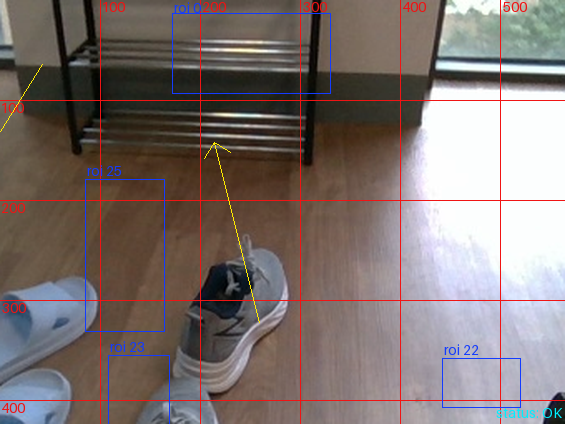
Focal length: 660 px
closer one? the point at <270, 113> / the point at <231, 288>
It looks like the point at <231, 288> is nearer.
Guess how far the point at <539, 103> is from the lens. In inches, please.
Roughly 70.1 inches.
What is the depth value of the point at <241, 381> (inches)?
Somewhere near 32.2 inches.
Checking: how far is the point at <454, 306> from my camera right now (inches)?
Around 38.7 inches.
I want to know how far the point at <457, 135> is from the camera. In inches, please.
Approximately 62.1 inches.
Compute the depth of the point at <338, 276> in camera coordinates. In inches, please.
About 40.8 inches from the camera.
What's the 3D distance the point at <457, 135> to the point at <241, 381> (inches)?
~37.9 inches
